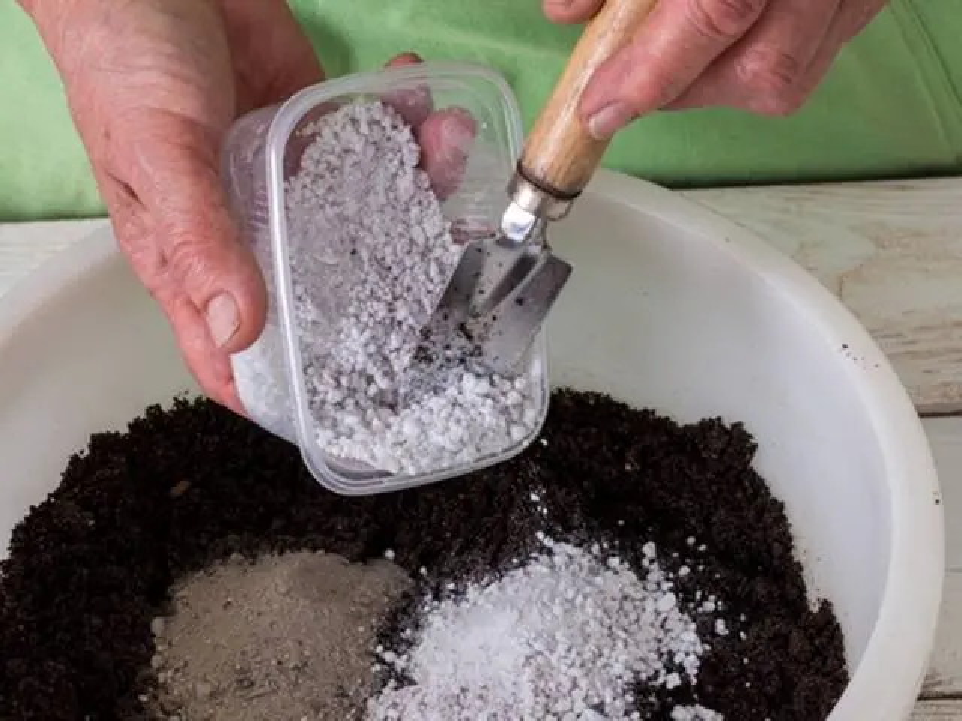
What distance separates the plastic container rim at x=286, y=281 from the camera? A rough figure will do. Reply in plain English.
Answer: That's 594 millimetres.
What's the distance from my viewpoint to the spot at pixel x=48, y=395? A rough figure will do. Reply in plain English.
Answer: I'd say 676 millimetres.
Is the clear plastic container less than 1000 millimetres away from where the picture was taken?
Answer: Yes
